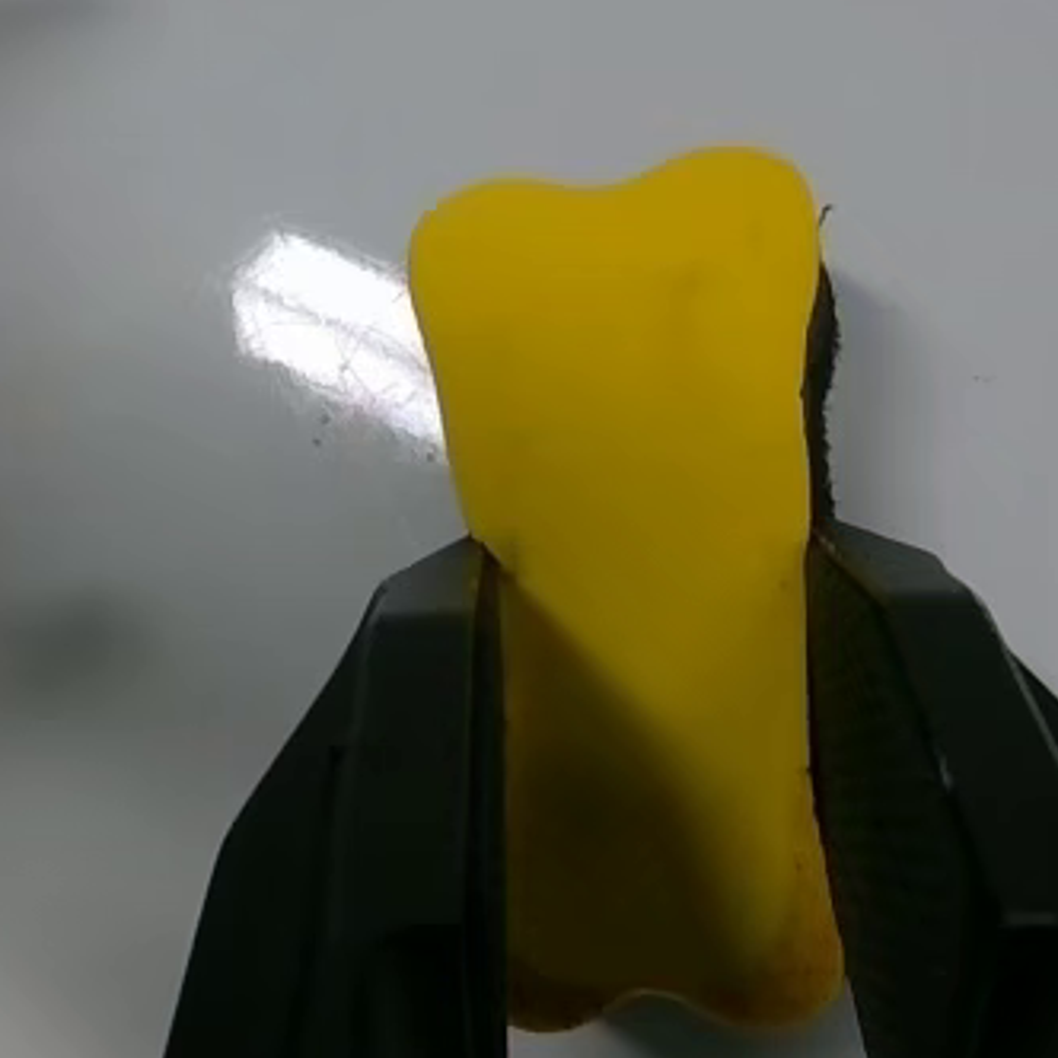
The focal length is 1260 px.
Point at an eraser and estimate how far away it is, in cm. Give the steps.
Position in the image: (619, 530)
Edge pixels: (611, 186), (638, 989)
Size in the image = sqrt((638 - 611)**2 + (989 - 186)**2) = 803 px
True size ~ 6.4 cm
Distance = focal length * true size / size in the image = 1260 * 6.4 / 803 = 10.0 cm
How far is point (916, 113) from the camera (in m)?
0.13
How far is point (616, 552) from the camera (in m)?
0.10
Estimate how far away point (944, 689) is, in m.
0.07
